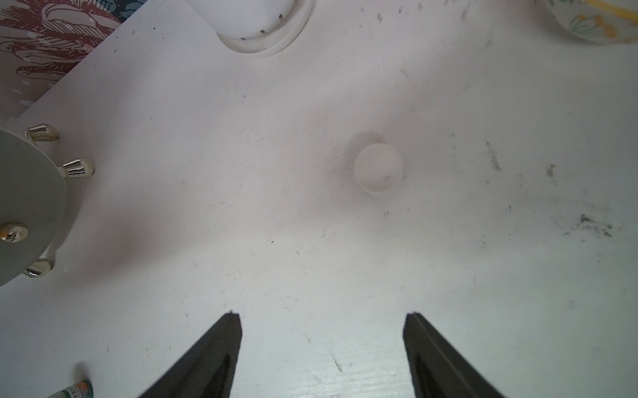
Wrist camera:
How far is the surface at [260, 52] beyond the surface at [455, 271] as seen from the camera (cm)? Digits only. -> 6.9
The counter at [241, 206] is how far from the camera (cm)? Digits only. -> 23.1
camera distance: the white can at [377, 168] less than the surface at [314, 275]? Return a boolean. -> true
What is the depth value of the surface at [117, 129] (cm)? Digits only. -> 31.5
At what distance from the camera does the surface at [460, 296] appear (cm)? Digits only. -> 16.0
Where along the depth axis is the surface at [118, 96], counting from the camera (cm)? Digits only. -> 32.2
